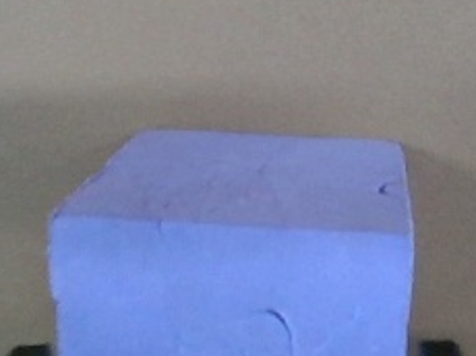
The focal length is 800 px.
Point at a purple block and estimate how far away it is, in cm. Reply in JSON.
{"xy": [234, 342], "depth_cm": 13.0}
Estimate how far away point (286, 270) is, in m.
0.127
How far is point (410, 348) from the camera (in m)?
0.183
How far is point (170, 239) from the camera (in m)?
0.129
